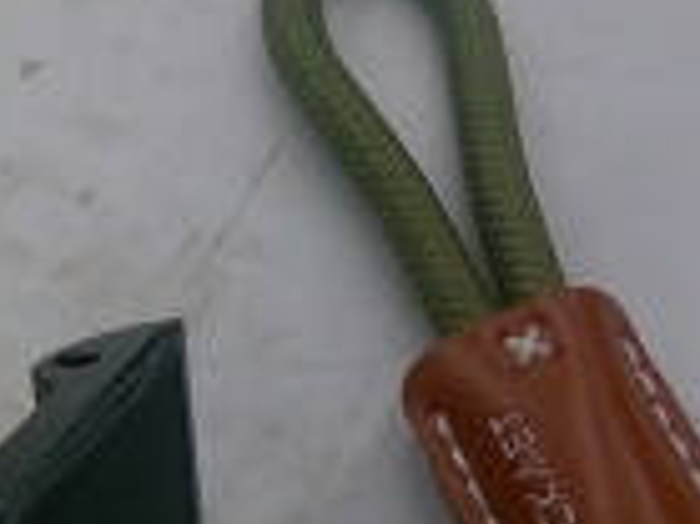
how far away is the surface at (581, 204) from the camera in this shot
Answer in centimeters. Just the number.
12.7
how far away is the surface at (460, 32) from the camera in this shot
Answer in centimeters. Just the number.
13.4
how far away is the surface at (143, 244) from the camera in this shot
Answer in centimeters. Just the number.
12.7
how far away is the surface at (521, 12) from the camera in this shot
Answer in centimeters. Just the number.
14.4
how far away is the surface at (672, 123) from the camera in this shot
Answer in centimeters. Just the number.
13.3
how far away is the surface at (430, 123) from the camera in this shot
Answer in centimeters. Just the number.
13.5
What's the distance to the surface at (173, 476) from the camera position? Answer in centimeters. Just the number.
8.7
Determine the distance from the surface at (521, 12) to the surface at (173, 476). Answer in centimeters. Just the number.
8.3
